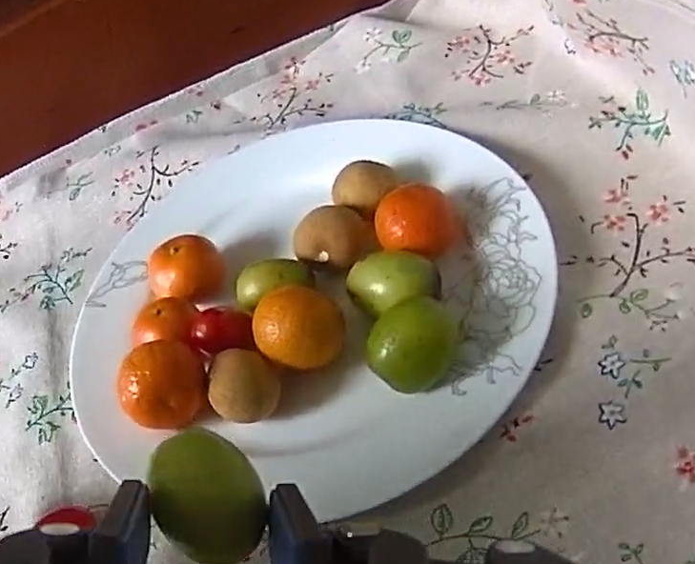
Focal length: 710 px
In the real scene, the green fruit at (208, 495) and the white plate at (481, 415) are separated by 0.12 m, point to point.
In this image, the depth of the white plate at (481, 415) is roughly 0.22 m.
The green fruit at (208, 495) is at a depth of 0.13 m.
